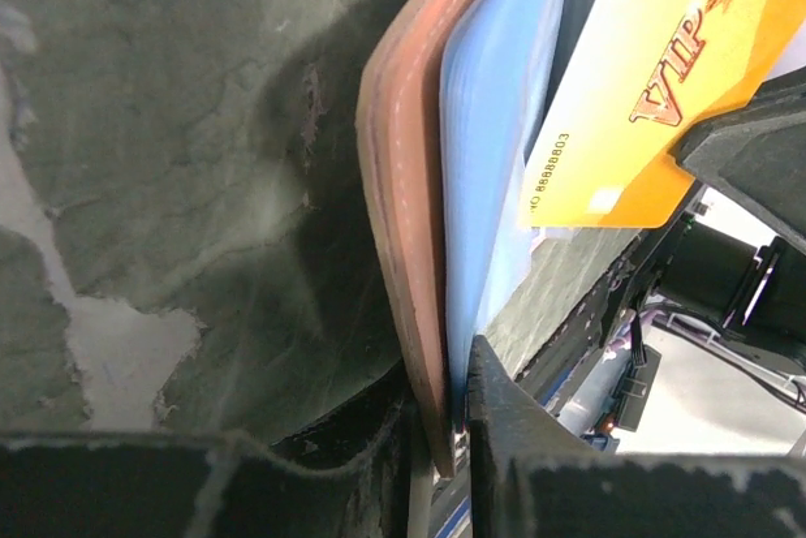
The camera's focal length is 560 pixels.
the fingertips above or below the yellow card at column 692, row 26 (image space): Below
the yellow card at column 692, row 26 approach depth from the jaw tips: 0.040 metres
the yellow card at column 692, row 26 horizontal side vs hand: Right
